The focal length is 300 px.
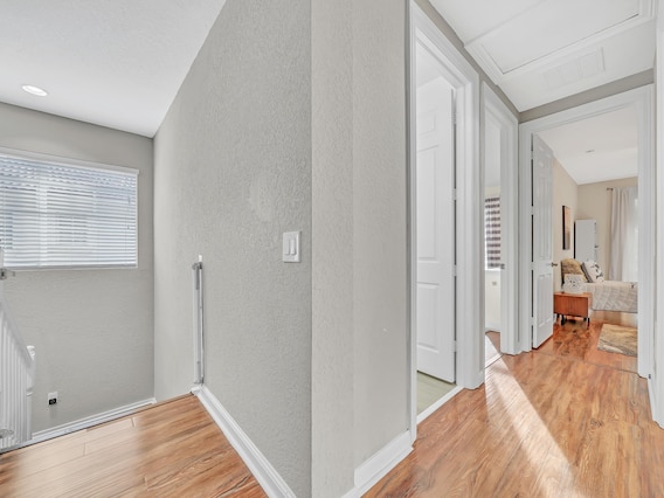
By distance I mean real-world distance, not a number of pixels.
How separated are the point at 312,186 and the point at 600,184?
28.4 ft

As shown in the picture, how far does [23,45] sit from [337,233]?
105 inches

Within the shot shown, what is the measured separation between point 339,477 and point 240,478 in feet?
1.66

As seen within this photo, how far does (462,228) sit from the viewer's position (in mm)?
2270

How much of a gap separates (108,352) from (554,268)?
19.4 feet

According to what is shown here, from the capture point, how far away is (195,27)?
1.98 m

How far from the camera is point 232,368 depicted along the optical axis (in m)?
1.70

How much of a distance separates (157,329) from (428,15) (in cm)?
391

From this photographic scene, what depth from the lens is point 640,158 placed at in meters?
2.39

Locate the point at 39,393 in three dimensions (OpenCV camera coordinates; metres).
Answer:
(-2.93, 1.44, 3.06)

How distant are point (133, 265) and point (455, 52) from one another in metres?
3.87

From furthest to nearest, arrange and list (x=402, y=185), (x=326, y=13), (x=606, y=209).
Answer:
(x=606, y=209) > (x=402, y=185) > (x=326, y=13)

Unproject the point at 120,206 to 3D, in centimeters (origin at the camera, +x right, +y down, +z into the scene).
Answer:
(-247, -50, 358)

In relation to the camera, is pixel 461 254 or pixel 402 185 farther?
pixel 461 254

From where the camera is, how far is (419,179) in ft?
8.55

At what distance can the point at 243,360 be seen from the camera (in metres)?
1.57

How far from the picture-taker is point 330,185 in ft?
3.78

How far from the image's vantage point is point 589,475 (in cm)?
138

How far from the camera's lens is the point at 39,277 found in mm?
3073

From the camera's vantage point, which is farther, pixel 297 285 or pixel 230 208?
pixel 230 208

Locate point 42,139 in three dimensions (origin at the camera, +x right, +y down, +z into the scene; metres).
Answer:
(-2.88, -1.09, 3.05)

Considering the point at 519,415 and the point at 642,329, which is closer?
the point at 519,415

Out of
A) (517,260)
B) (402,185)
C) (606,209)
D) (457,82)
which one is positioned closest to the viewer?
(402,185)
